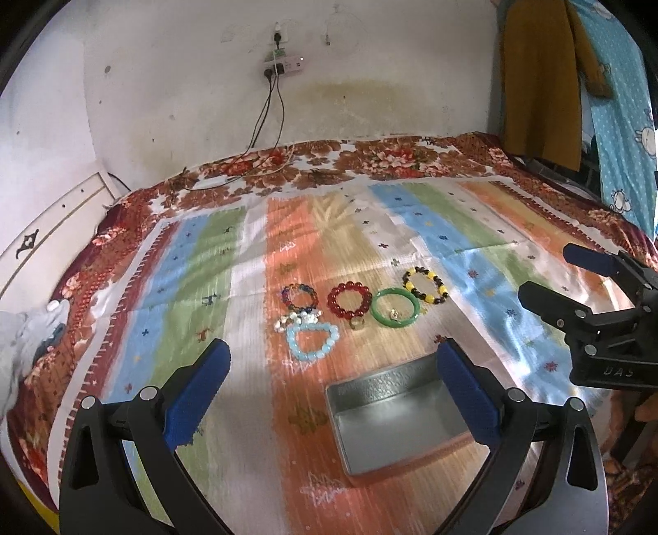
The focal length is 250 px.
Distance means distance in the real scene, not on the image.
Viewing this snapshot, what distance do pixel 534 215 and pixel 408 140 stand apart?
669 millimetres

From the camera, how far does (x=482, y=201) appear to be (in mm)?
668

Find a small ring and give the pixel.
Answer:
(356, 323)

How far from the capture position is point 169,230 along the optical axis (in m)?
0.646

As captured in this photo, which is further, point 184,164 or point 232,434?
point 184,164

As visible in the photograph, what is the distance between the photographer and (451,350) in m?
0.099

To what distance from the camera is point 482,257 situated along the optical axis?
1.473 feet

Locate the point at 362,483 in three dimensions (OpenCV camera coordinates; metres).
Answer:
(0.026, 0.189, 0.167)

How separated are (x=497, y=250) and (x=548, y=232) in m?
0.269

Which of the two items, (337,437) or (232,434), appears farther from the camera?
(232,434)

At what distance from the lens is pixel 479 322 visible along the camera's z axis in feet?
1.061

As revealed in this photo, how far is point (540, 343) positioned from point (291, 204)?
2.175 feet

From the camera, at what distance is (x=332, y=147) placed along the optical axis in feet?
3.164

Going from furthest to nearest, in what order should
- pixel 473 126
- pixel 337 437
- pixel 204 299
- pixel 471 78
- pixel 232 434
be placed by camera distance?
pixel 473 126 > pixel 471 78 > pixel 204 299 > pixel 232 434 > pixel 337 437

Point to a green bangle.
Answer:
(395,314)

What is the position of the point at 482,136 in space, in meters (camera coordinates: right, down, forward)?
(0.754, -0.689, 0.984)

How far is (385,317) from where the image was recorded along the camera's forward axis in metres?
0.356

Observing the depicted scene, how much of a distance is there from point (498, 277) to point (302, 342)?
36.9cm

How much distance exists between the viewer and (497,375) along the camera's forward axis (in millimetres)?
243
